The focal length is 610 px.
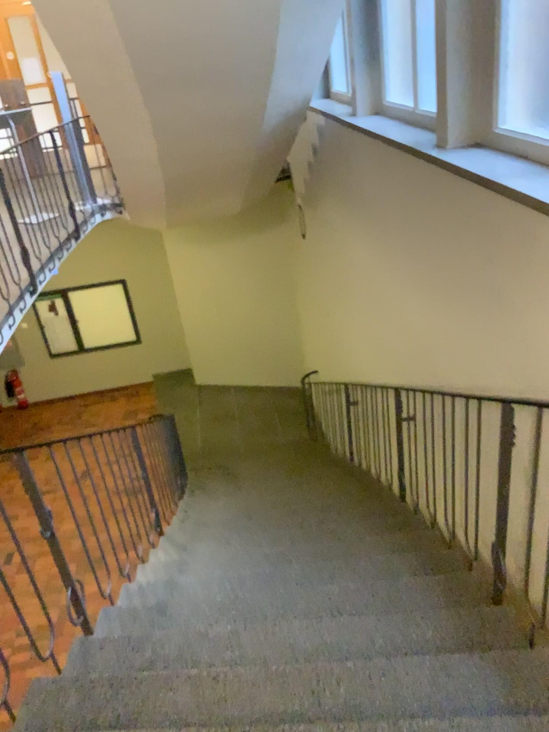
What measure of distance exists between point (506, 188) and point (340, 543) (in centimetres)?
203

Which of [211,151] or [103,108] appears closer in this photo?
[103,108]

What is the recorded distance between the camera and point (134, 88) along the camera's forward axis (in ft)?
11.3

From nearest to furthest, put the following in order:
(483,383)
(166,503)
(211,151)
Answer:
(483,383) < (166,503) < (211,151)

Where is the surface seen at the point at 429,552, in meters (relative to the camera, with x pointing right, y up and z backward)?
(0.78, -0.97, -3.07)

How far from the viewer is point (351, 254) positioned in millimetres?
4516

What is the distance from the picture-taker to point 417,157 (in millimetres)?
2990

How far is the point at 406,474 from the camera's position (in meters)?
3.94

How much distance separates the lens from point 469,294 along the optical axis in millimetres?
2684

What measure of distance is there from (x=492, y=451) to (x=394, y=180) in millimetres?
1610

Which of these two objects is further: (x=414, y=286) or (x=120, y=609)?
(x=414, y=286)

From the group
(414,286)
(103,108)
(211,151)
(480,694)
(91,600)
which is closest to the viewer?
(480,694)

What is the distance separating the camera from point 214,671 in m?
1.92

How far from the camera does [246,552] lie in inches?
131

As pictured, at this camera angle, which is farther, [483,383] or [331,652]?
[483,383]

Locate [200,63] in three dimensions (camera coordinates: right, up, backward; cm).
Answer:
(-40, 160, -331)

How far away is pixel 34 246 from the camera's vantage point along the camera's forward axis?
4625mm

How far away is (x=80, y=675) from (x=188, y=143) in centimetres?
340

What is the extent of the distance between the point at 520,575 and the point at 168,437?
10.1 feet

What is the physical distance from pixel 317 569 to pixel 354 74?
11.3 ft

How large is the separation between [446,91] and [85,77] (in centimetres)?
200

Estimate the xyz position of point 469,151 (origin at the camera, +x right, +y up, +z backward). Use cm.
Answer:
(90, 95, -283)

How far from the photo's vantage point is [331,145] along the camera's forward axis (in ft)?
14.5
